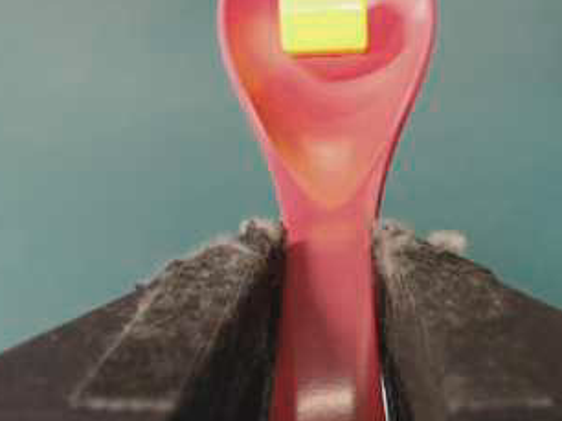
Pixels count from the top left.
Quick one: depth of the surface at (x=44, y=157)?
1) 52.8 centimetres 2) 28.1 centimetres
1
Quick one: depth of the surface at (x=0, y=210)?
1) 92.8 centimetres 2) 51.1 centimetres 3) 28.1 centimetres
2
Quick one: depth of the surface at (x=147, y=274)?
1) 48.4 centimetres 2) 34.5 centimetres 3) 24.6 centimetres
1
